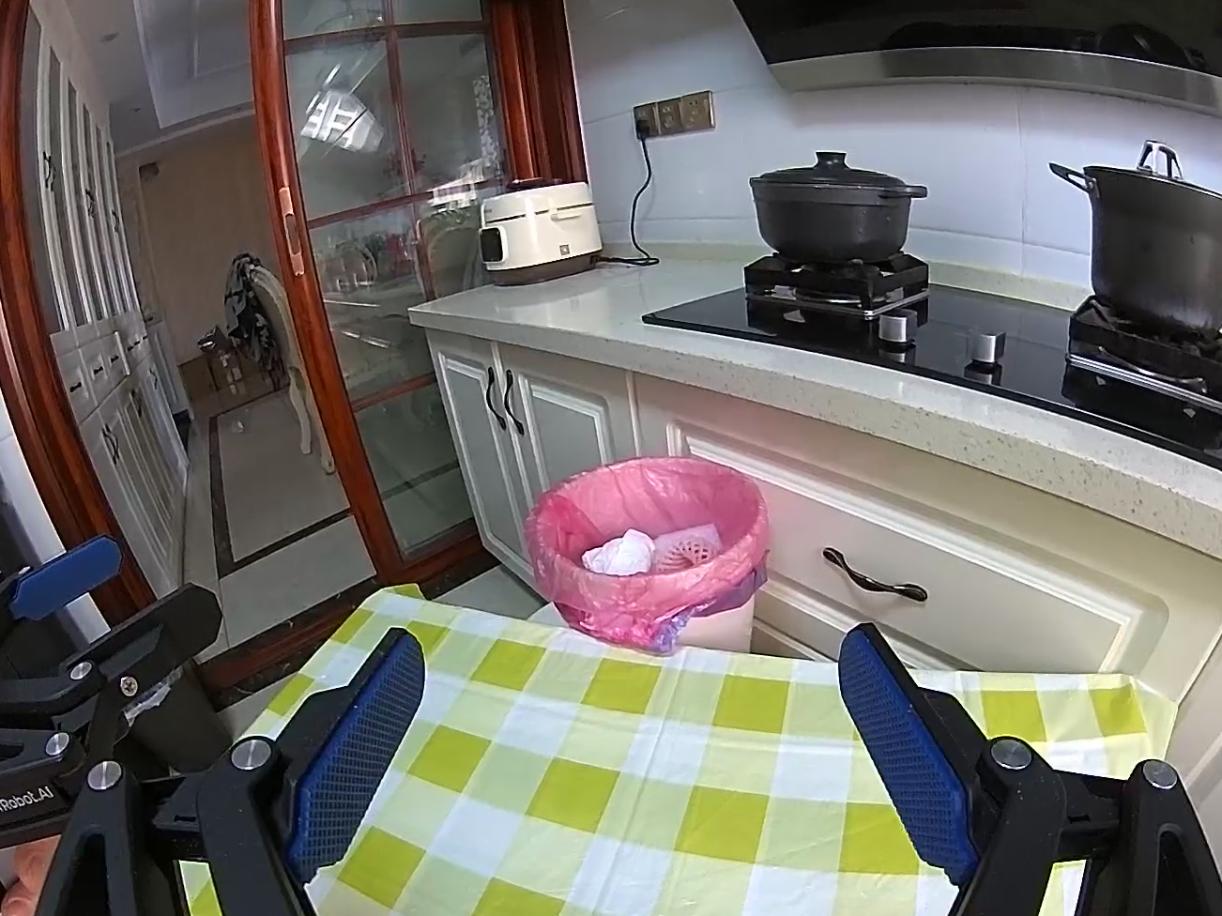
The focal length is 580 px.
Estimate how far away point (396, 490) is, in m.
1.558
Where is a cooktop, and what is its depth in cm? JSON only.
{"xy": [1032, 373], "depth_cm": 45.6}
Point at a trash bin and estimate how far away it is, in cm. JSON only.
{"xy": [704, 517], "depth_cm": 69.3}
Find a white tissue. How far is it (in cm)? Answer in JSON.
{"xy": [626, 556], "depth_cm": 61.9}
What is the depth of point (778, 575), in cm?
69.5
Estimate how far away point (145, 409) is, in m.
2.006
